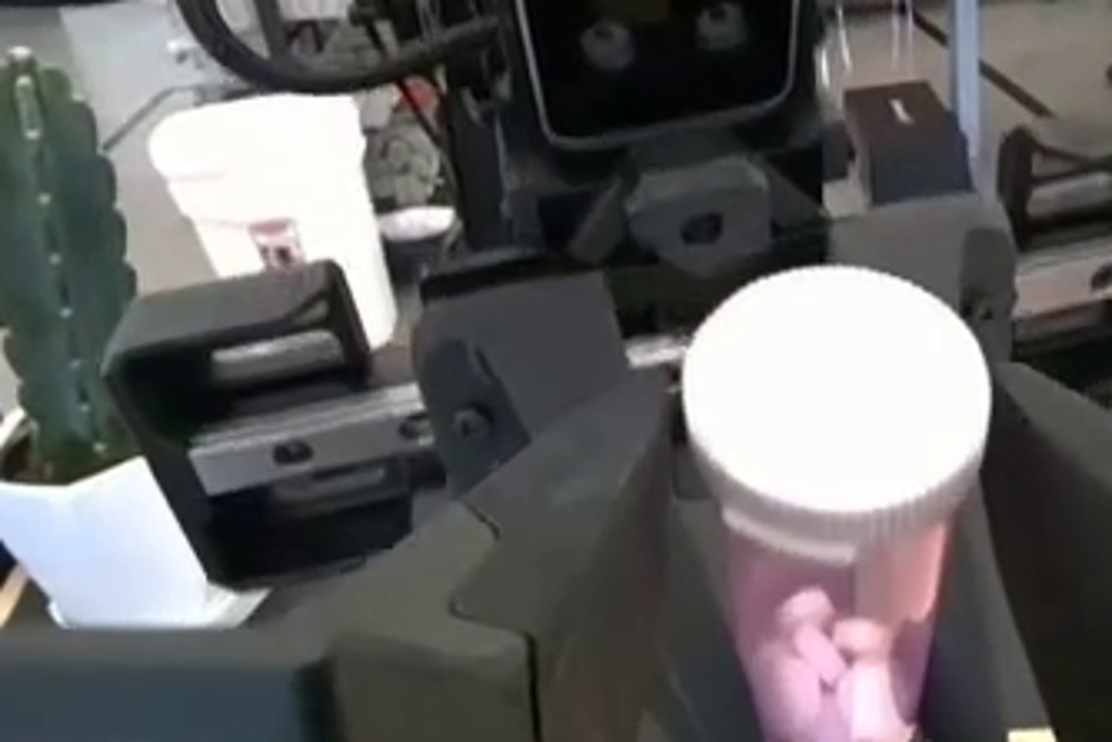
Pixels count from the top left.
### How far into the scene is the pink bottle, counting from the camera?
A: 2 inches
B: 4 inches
B

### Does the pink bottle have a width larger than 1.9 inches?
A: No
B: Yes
A

